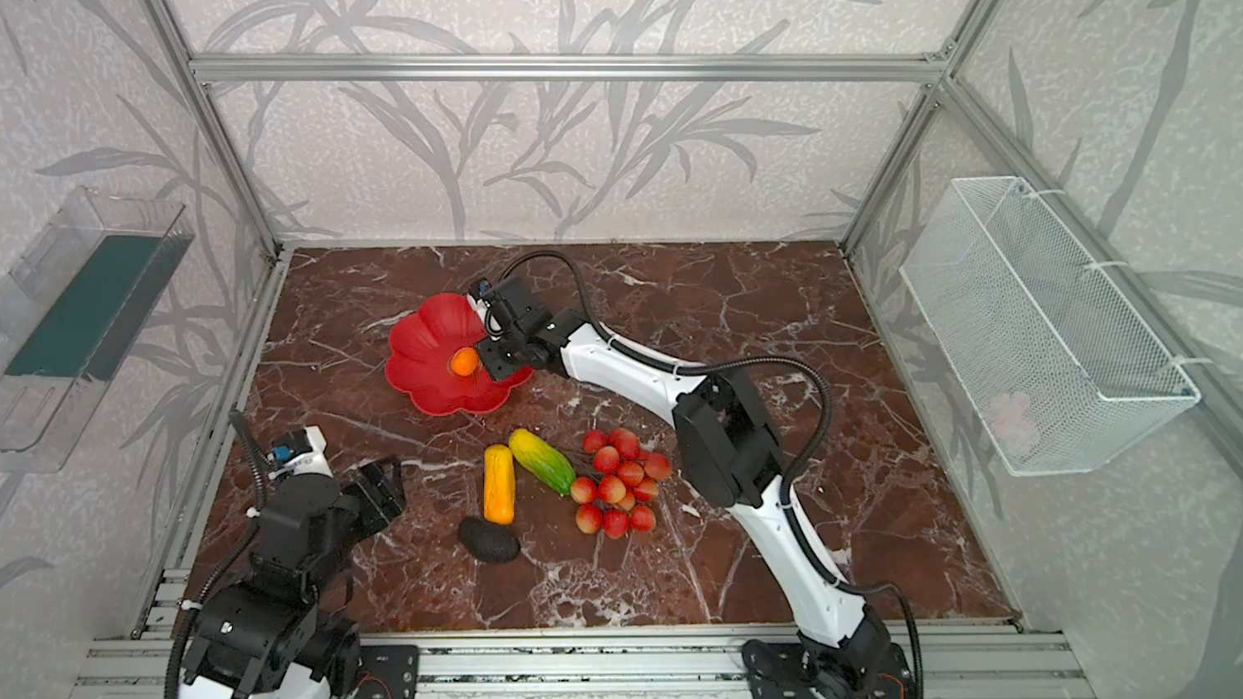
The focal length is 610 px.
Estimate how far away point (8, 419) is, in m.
0.618
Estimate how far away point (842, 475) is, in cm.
93.7
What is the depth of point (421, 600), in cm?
81.9
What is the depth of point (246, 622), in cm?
51.1
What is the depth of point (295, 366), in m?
1.054
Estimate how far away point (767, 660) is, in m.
0.765
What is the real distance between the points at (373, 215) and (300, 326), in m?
0.268
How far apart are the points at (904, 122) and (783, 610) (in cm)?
82.2
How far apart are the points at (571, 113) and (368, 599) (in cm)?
81.8
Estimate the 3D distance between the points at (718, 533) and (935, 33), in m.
0.833
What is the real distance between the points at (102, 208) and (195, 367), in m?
0.332
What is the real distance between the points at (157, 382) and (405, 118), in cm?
57.7
